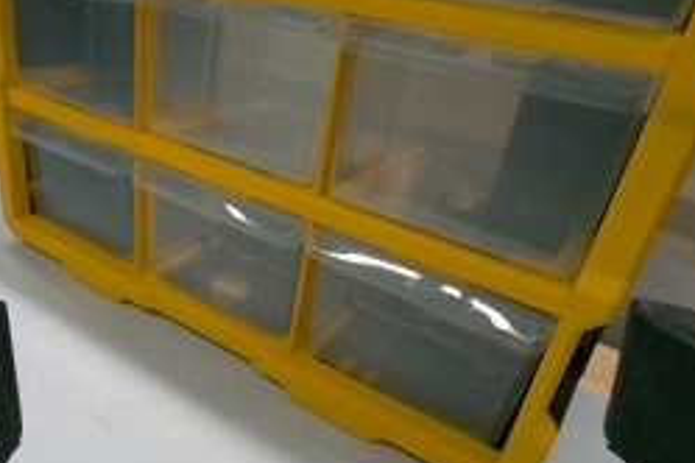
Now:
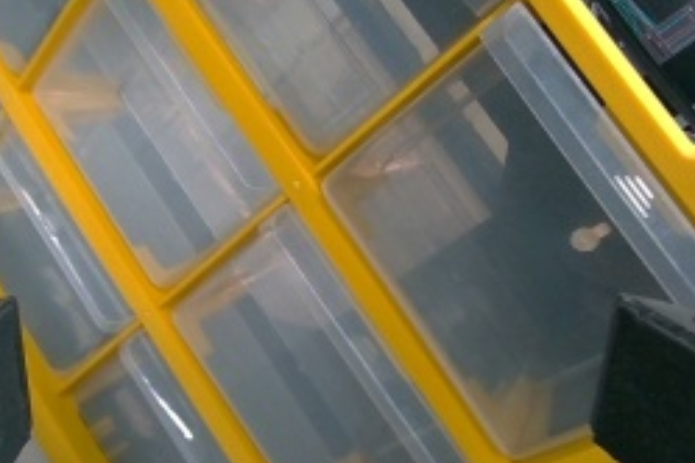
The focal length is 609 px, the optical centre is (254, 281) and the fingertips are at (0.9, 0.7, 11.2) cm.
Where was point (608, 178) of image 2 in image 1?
out of view
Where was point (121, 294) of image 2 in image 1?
[287, 210]
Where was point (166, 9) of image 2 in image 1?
out of view
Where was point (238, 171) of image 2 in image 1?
[306, 25]
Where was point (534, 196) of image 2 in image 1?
out of view
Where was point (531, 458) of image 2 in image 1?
[690, 12]
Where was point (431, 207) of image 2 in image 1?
out of view
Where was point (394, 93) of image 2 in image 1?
out of view
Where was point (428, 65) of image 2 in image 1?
out of view
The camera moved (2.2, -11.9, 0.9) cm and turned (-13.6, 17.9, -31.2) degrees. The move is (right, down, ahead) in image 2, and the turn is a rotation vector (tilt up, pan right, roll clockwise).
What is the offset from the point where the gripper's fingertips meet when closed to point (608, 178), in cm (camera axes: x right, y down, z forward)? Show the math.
Same point in image 1: out of view, so can't triangulate
Depth ≈ 15.4 cm
Right of the camera = (x − centre x) × depth ÷ focal length = (608 − 254) × 15.4 ÷ 609 = 9.0 cm
Down from the camera = (y − centre y) × depth ÷ focal length = (178 − 281) × 15.4 ÷ 609 = -2.6 cm
Offset = (right, down, depth) − fingertips = (9.0, -2.6, 15.4) − (0.9, 0.7, 11.2) = (8.1, -3.3, 4.2) cm
Between the fingers? no
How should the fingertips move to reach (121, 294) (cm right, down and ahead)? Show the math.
Same point in image 1: (287, 210)
Lens distortion: small
With the camera's turn undone = (287, 210) rotated by (13.6, -17.9, 31.2) degrees = (175, 36)
Disparity in y = 36 − 294 = -258 px
Pixels from centre = 36 − 281 = -245 px
Depth = (focal length × move down − pixels from centre × move ahead) ÷ disparity = (609 × (-11.9) − (-245) × 0.9) ÷ (-258) = (-7247.1 − (-220.5)) ÷ (-258) = -7026.6 ÷ (-258) = 27.2 cm
Right of the camera = (x − centre x) × depth ÷ focal length = (121 − 254) × 27.2 ÷ 609 = -5.9 cm
Down from the camera = (y − centre y) × depth ÷ focal length = (294 − 281) × 27.2 ÷ 609 = 0.6 cm
Offset = (right, down, depth) − fingertips = (-5.9, 0.6, 27.2) − (0.9, 0.7, 11.2) = (-6.8, -0.1, 16.0) cm
Between the fingers? no
